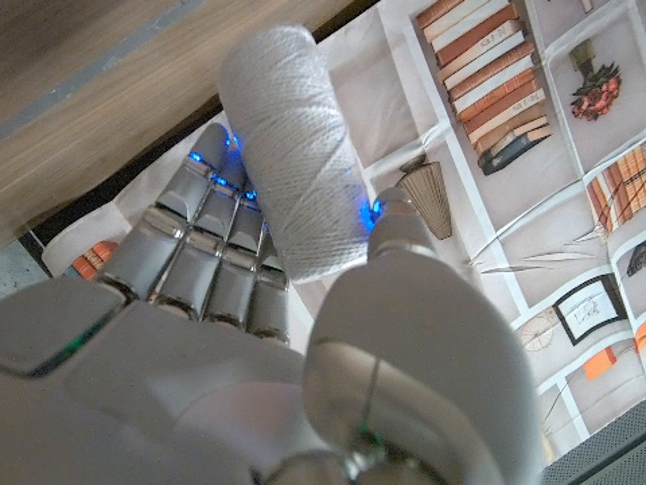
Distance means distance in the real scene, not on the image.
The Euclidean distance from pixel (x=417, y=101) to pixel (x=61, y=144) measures 46 centimeters.
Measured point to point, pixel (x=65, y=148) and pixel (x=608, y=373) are 94 centimeters apart.
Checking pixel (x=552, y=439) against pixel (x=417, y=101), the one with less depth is pixel (x=417, y=101).
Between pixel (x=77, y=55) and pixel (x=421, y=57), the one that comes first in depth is pixel (x=77, y=55).
